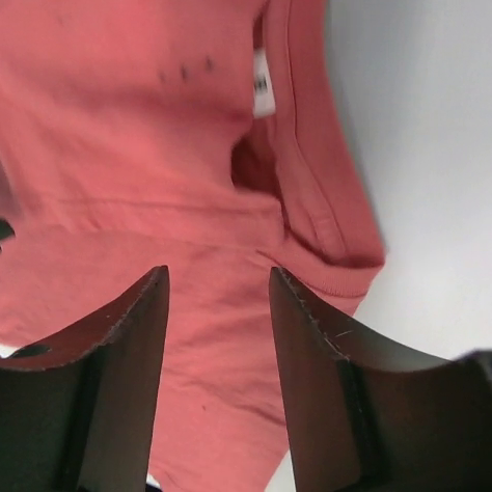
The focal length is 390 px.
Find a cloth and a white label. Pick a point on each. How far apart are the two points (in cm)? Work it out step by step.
Cloth: at (85, 118), depth ≈ 23.1 cm
White label: at (266, 105), depth ≈ 18.3 cm
Offset in the image plane ≈ 10.2 cm
Depth offset = 23.1 - 18.3 = 4.8 cm
Total distance = sqrt(offset in the image plane^2 + depth offset^2) = sqrt(10.2^2 + 4.8^2) = 11.3 cm
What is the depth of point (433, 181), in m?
0.177
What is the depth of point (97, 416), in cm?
6.6
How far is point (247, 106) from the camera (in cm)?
18.8
